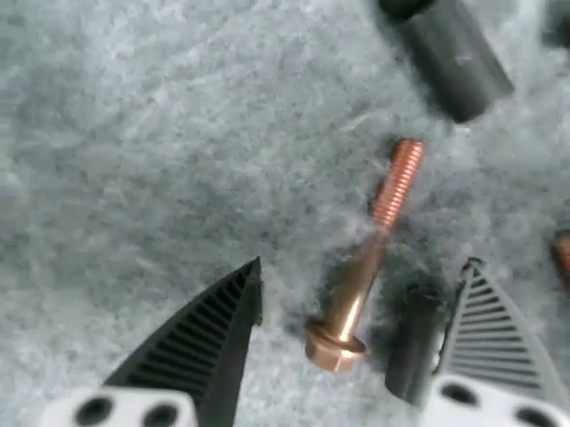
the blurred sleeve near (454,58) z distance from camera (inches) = 4.3
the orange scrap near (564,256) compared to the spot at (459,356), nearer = spot at (459,356)
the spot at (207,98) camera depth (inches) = 4.8
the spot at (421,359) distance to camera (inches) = 4.8
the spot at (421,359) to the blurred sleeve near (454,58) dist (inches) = 3.4
